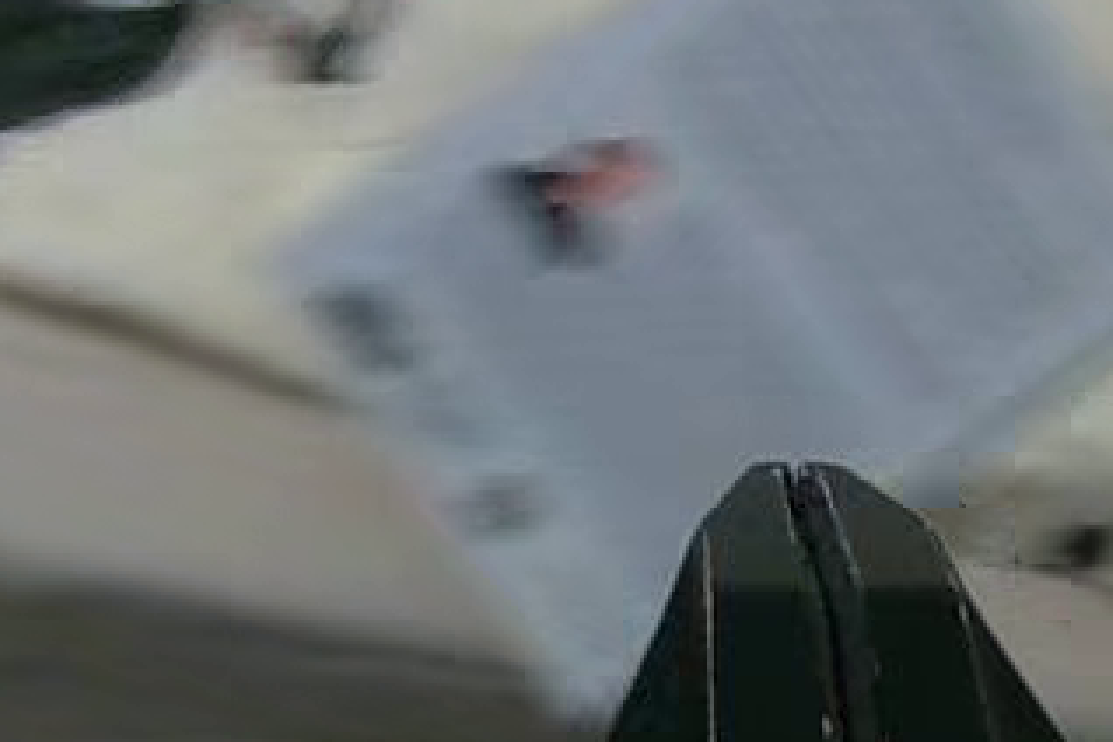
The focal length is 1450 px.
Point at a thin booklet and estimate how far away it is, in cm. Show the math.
Pixel: (813, 208)
Opposite edges: (419, 481), (1067, 52)
Size in pixels = √((1067 − 419)² + (481 − 52)²) = 777 px
Physical size ≈ 19.9 cm
Distance from the camera = focal length × physical size ÷ size in pixels = 1450 × 19.9 ÷ 777 = 37.1 cm
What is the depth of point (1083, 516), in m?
0.373
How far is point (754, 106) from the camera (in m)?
0.372
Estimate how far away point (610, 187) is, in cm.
37.2
